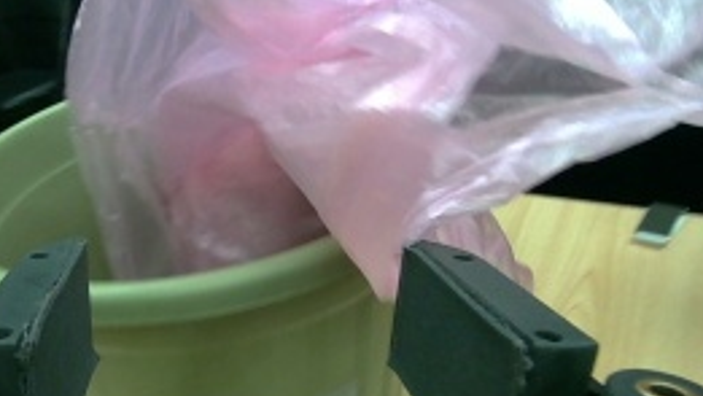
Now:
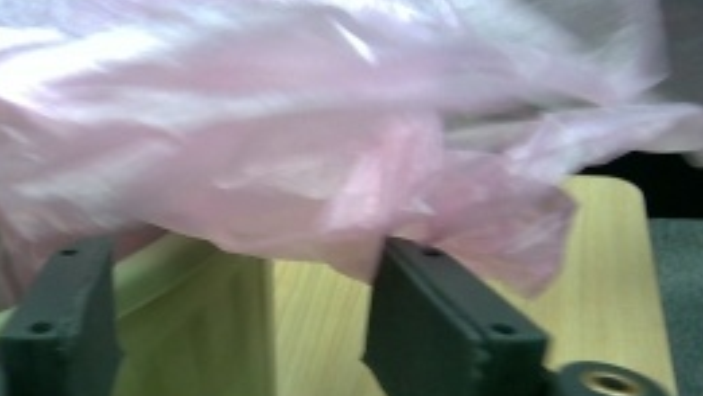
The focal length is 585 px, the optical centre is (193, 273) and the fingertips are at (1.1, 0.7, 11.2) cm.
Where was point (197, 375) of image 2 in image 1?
[355, 354]
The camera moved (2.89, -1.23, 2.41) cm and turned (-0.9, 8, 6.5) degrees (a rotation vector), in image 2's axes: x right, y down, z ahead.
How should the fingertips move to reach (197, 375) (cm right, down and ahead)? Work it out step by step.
Same point in image 1: (355, 354)
Lens distortion: small
Without the rotation = (355, 354) rotated by (0.9, -8, -6.5) degrees = (277, 329)
Disparity in x = 277 - 197 = 80 px
Pixels from centre = 277 - 193 = 84 px
Depth = (focal length · move right - pixels from centre · move ahead) / disparity = (585 · 2.89 - 84 · 2.41) / 80 = (1690.65 - 202.44) / 80 = 1488.21 / 80 = 18.6 cm
Right of the camera = (x - centre x) · depth / focal length = (197 - 193) · 18.6 / 585 = 0.1 cm
Down from the camera = (y - centre y) · depth / focal length = (375 - 273) · 18.6 / 585 = 3.2 cm
From the fingertips = (right, down, depth) - fingertips = (0.1, 3.2, 18.6) - (1.1, 0.7, 11.2) = (-1.0, 2.5, 7.4) cm
Between the fingers? no
